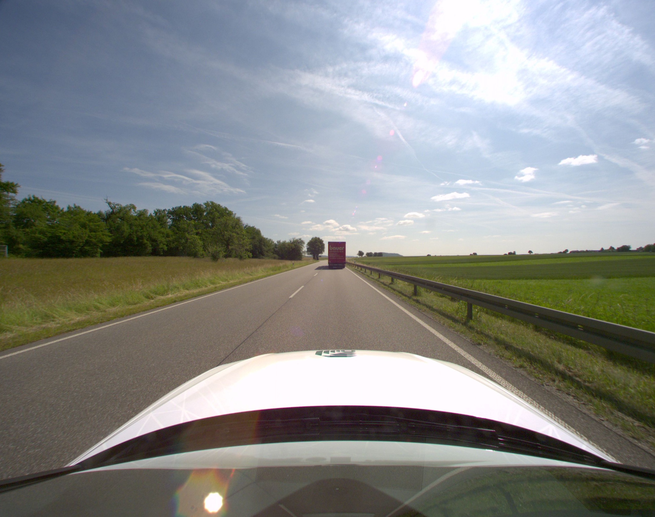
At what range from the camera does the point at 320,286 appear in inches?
530

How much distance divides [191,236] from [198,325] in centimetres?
7601

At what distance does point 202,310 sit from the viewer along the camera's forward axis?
744 centimetres

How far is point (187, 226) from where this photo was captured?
69841 millimetres

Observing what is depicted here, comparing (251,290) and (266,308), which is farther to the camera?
(251,290)

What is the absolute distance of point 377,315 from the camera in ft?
20.9

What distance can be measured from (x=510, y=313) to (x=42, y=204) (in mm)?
98748

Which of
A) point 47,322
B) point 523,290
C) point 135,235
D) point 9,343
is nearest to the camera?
point 9,343

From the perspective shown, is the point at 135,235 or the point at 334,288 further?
the point at 135,235

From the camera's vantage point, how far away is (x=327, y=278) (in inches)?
757

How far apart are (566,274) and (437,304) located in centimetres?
4250

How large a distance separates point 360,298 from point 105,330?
7.24 meters

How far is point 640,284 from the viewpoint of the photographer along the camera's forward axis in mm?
27335

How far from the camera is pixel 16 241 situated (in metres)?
52.8

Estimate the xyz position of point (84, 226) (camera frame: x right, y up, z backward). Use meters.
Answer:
(-51.95, 6.25, -51.46)

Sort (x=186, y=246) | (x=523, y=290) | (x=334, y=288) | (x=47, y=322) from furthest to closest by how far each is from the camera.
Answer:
(x=186, y=246) → (x=523, y=290) → (x=334, y=288) → (x=47, y=322)

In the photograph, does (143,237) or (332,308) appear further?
(143,237)

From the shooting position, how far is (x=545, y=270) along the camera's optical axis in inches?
1719

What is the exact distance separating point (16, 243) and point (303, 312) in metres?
82.4

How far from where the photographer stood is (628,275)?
114 feet

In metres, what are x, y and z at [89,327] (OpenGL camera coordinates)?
(-5.77, -1.66, -5.82)

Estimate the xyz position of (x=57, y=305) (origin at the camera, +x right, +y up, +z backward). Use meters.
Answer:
(-8.46, -1.49, -7.56)

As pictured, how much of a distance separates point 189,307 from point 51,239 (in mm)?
61905
